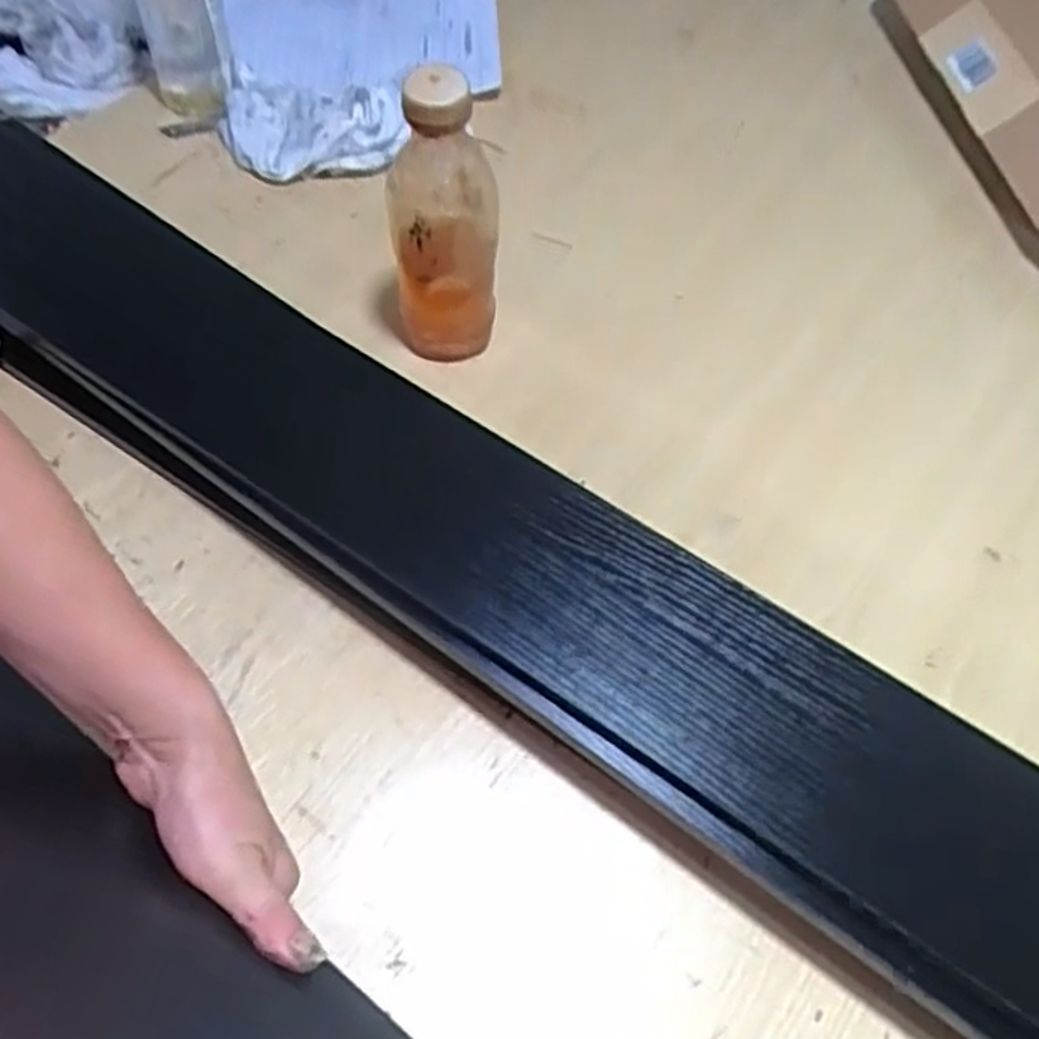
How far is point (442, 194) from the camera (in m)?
0.606
